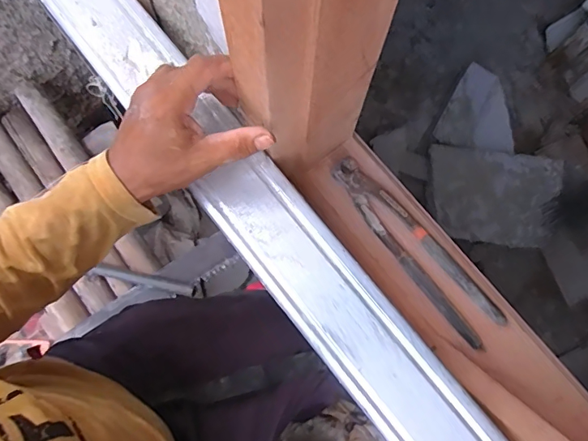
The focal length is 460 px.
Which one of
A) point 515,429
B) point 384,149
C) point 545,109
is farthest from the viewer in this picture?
point 545,109

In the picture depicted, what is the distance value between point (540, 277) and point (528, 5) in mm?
734

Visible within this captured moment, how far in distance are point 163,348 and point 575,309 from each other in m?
0.944

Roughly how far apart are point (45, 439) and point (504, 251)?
3.243 feet

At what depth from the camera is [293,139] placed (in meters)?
0.389

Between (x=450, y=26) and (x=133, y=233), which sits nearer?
(x=133, y=233)

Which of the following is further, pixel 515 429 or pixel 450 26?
pixel 450 26

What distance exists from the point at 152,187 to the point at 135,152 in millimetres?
28

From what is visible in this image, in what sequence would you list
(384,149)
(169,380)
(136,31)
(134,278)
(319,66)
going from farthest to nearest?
1. (384,149)
2. (134,278)
3. (169,380)
4. (136,31)
5. (319,66)

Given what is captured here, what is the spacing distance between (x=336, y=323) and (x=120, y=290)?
567 mm

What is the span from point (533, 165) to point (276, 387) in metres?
0.784

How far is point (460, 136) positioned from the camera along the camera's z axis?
1.065m

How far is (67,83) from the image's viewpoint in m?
0.977

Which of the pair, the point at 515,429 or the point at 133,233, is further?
the point at 133,233

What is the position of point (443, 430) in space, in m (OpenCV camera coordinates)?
(0.113, 0.159, 0.348)

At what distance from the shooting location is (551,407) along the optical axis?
0.424 m

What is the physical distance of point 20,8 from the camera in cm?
77.7

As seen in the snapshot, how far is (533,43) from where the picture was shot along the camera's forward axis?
121.3cm

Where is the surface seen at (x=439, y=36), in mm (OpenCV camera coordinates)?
(372, -468, 1175)

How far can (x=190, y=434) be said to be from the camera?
1.574 ft

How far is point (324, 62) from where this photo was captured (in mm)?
290

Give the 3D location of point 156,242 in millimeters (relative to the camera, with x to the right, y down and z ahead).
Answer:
(-316, 51, 1063)

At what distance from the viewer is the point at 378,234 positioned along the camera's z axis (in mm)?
456
